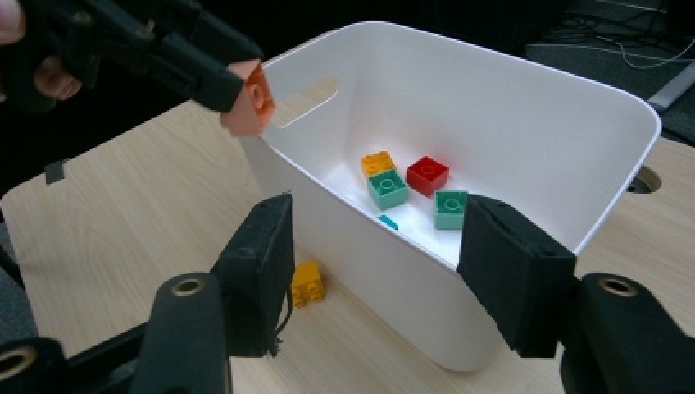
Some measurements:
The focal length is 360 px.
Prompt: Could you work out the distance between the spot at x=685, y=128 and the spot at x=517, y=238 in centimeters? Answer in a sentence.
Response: The straight-line distance between the spot at x=685, y=128 and the spot at x=517, y=238 is 175 centimetres.

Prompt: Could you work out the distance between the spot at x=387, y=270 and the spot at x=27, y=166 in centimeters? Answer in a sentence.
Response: The straight-line distance between the spot at x=387, y=270 and the spot at x=27, y=166 is 89 centimetres.

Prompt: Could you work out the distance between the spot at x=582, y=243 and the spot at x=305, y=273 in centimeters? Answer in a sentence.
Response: The straight-line distance between the spot at x=582, y=243 and the spot at x=305, y=273 is 20 centimetres.

